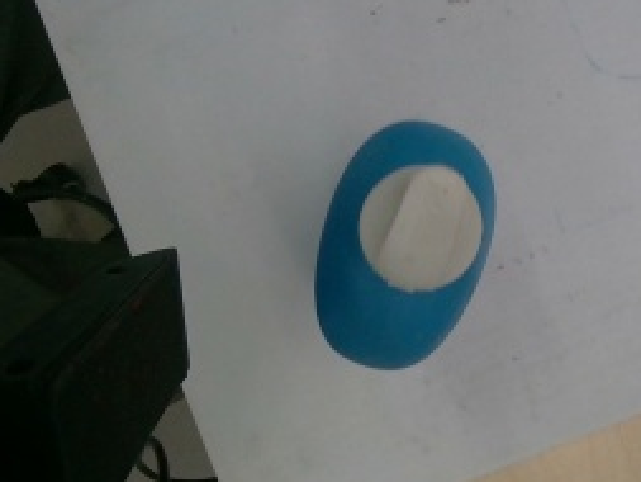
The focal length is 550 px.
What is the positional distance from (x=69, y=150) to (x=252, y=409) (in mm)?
810

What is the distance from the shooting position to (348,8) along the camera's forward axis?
1.090 feet

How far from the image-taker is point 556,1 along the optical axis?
0.32 meters

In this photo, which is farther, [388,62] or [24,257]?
[24,257]

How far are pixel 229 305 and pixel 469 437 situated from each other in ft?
0.55

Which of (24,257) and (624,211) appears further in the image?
(24,257)

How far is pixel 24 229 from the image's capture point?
24.44 inches

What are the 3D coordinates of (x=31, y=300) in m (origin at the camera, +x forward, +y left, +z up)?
(0.458, 0.227, -0.047)

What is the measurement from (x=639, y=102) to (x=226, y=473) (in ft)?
1.12

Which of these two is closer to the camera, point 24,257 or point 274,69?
point 274,69

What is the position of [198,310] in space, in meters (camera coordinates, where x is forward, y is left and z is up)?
(0.343, 0.073, -0.042)

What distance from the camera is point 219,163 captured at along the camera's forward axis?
340 millimetres

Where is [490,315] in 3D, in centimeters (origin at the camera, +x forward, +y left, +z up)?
(33.0, -10.5, -4.6)

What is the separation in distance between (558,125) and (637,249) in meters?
0.09

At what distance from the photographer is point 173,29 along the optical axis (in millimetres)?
341

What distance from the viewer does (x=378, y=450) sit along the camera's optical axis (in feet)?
1.10

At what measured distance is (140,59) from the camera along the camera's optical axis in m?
0.34

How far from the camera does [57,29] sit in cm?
34.6

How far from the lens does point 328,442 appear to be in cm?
33.9

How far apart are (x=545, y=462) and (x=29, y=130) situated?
39.16 inches

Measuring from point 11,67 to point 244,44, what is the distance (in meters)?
0.26
